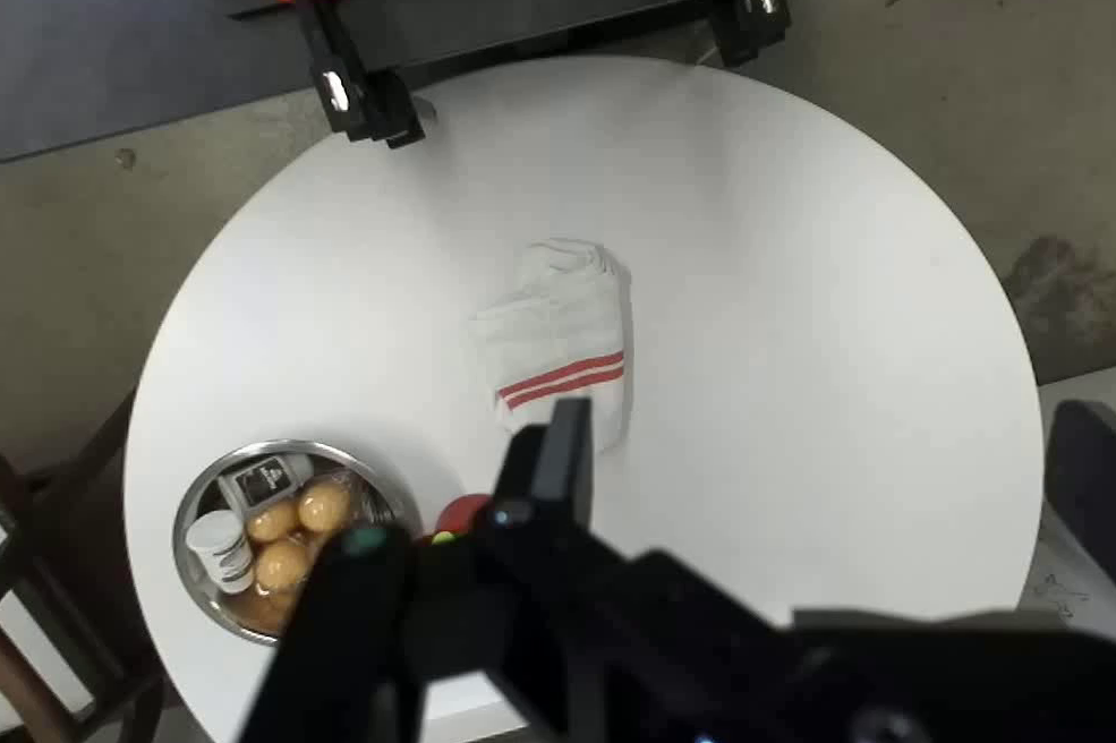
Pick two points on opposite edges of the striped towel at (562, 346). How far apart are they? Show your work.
True size ~ 14.3 cm
Edges: (475, 346), (632, 346)
Size in the image = 632 - 475 = 157 px
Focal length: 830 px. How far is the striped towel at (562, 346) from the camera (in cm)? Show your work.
Depth = focal length * true size / size in the image = 830 * 14.3 / 157 = 75.6 cm
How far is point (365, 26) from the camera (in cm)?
52.9
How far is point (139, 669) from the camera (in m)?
1.183
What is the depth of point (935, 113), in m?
1.505
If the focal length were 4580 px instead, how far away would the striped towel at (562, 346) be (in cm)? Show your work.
Depth = focal length * true size / size in the image = 4580 * 14.3 / 157 = 417.2 cm
